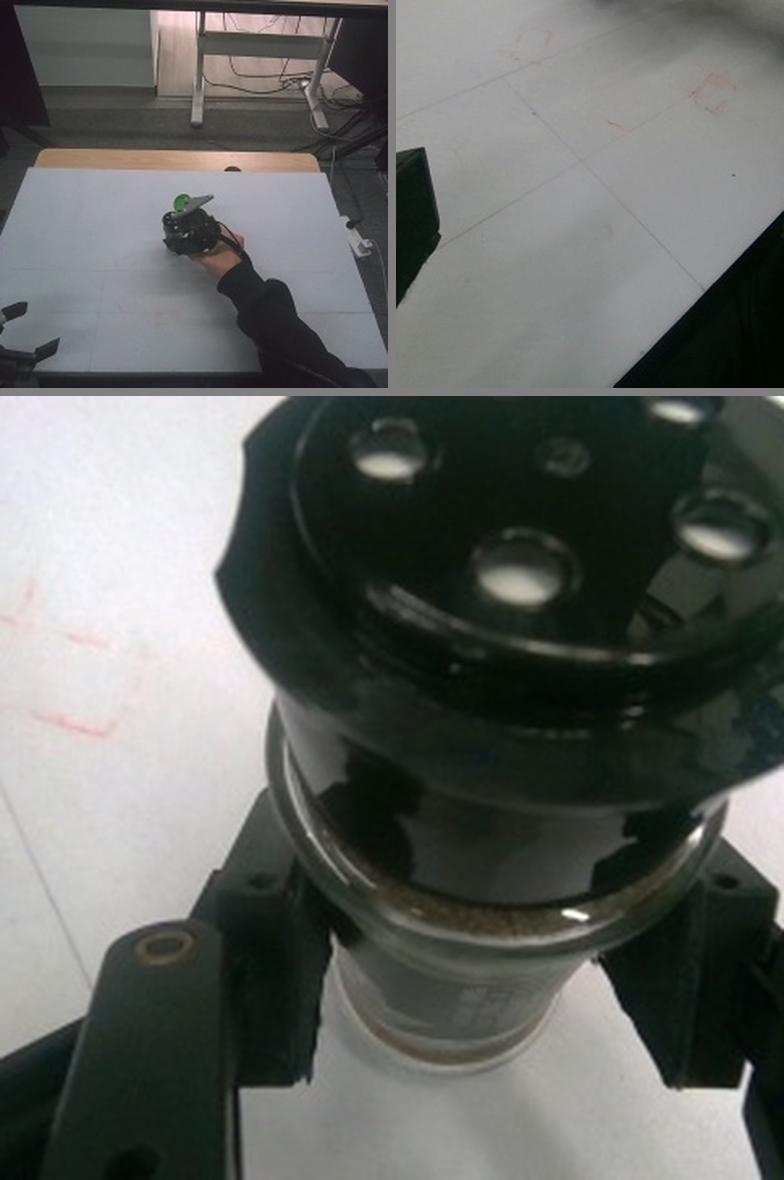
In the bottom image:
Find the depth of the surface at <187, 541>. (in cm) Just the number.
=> 18.5
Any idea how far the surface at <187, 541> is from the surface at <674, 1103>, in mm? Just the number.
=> 170
